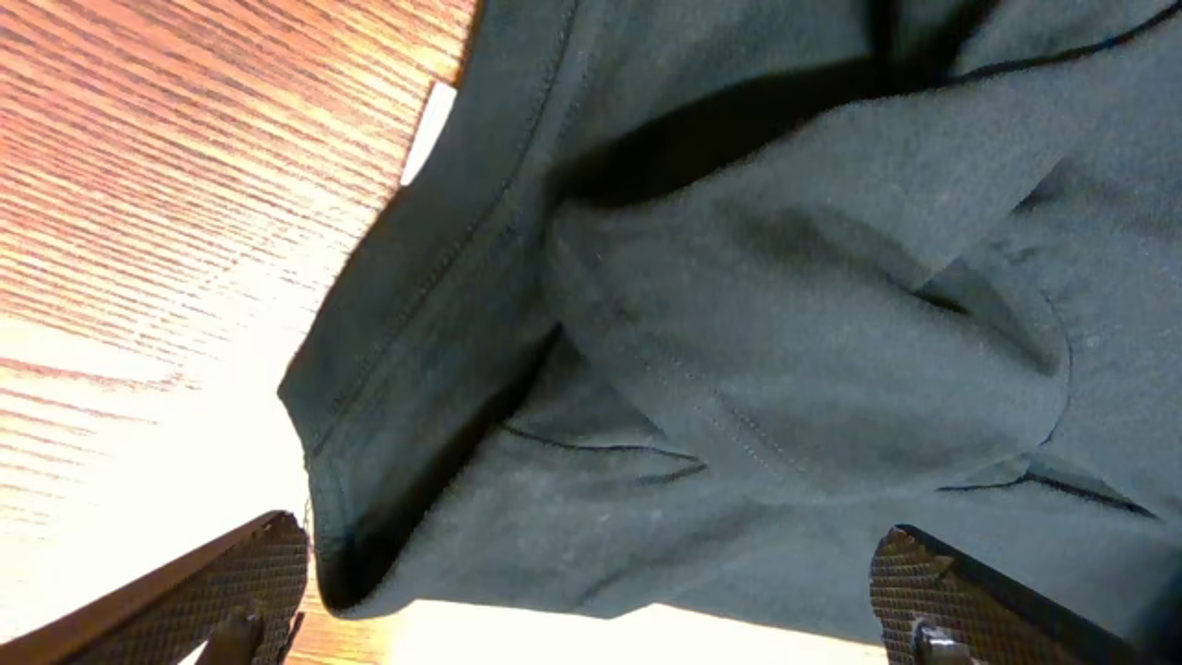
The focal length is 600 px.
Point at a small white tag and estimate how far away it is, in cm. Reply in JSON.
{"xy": [440, 98], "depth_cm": 13.7}
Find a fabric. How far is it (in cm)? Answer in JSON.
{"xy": [748, 316], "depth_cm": 15.7}
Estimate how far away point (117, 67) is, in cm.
12.5
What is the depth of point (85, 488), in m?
0.18
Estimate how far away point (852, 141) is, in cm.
14.0
